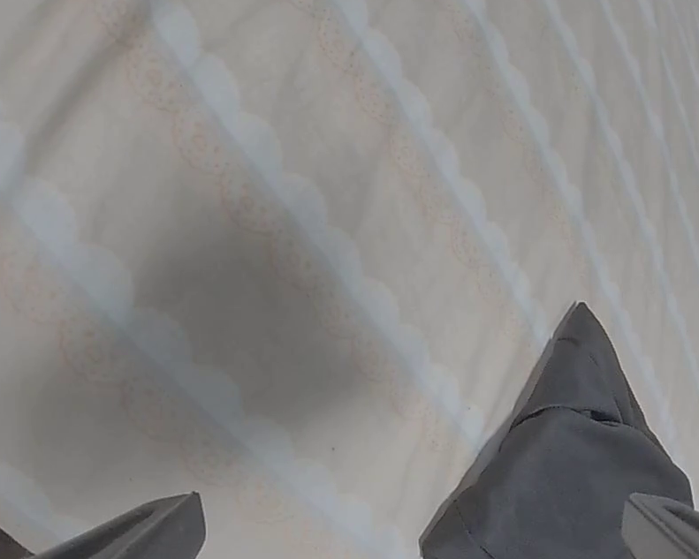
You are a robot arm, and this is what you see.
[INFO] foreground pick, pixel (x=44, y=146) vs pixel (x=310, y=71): pixel (x=44, y=146)
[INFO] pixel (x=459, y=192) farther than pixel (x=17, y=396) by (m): 0.092
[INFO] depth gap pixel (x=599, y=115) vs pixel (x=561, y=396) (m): 0.046
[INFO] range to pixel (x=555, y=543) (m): 0.230
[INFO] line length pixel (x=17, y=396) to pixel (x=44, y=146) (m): 0.082
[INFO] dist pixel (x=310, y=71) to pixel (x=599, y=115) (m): 0.223
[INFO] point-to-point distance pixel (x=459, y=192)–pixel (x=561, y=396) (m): 0.132
